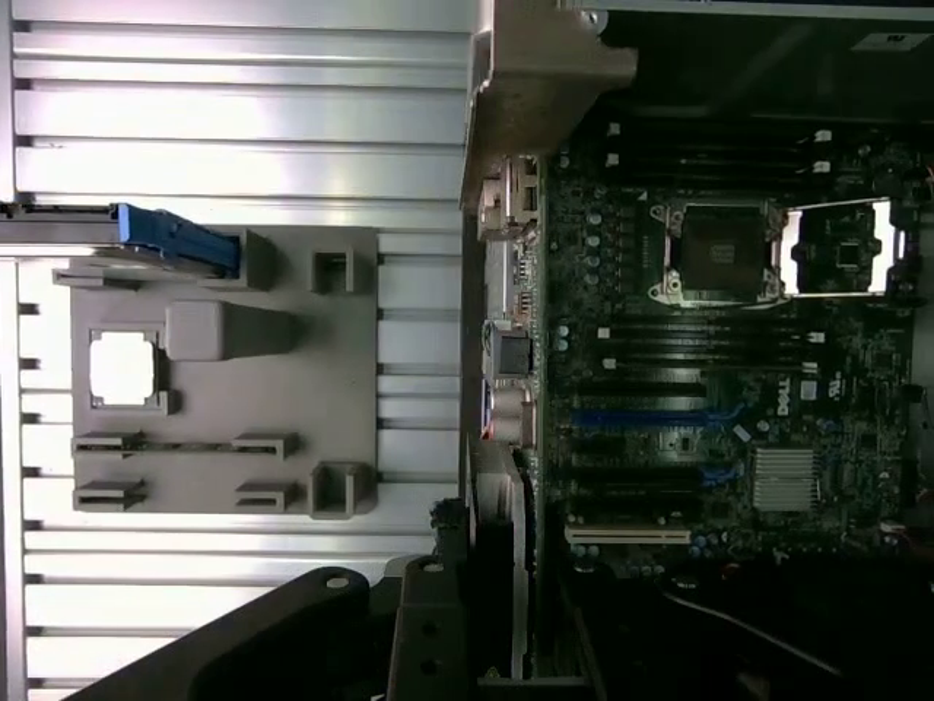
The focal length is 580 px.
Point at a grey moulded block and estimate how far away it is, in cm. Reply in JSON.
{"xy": [206, 329], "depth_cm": 27.0}
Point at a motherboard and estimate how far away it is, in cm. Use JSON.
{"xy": [718, 278], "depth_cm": 39.8}
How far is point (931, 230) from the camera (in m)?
0.403
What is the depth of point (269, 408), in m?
0.413
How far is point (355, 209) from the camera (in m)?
0.412
